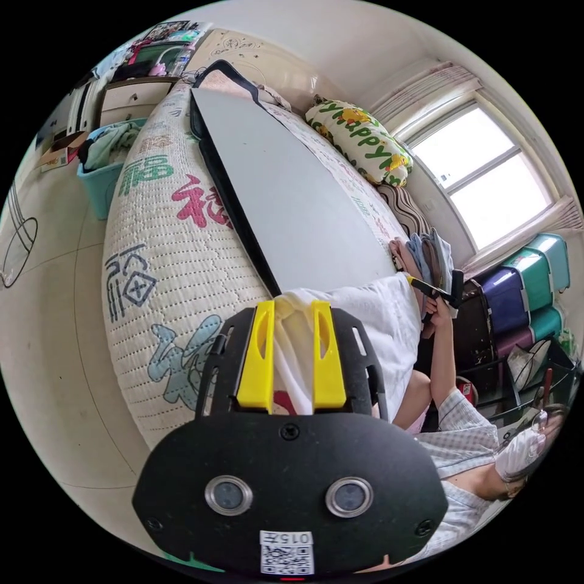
Say the depth of the point at (292, 193). [cm] Round it. Format: JSON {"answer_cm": 34}
please estimate depth for the point at (262, 260)
[cm] Round it. Format: JSON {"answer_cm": 22}
Judging from the image, how far is the point at (292, 193) from the point at (287, 197)? [cm] Round it. Format: JSON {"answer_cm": 4}
Distance of the point at (244, 216) from the lens? [cm] Round it. Format: JSON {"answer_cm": 23}
what's the real distance the point at (262, 260) to the point at (244, 216)
[cm] Round it. Format: JSON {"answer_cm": 8}
Could you check if the point at (261, 213) is closer to the camera than 16 cm? Format: JSON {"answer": false}
Please report the distance between the lens and the point at (224, 256). [cm] Round it. Format: JSON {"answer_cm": 20}
